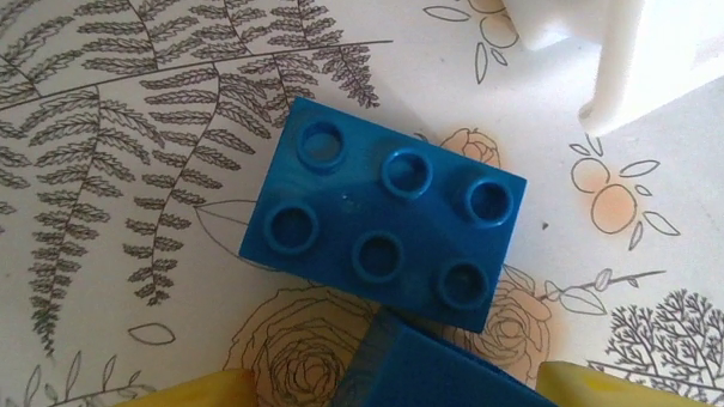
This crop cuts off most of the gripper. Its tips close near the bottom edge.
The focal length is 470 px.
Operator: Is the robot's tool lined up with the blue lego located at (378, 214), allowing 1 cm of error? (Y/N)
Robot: N
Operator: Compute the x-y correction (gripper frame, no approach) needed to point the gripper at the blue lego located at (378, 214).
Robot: left: 0.3 cm and up: 3.5 cm
